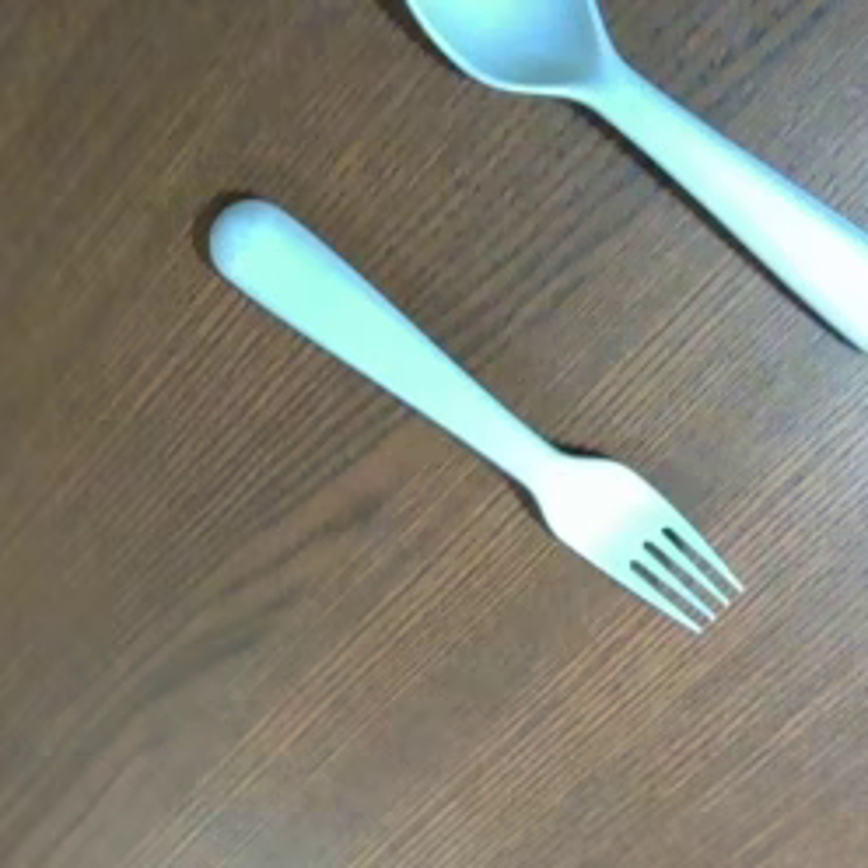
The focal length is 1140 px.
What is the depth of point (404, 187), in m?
0.280
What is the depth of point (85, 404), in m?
0.304
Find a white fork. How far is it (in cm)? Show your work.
Location: (603, 505)
Edges: (218, 222), (725, 602)
Span in pixels = √((725 - 218)² + (602 - 222)²) = 634 px
Real span ≈ 16.6 cm
Depth = focal length × real span / span in pixels = 1140 × 16.6 / 634 = 29.8 cm
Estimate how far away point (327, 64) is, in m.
0.274
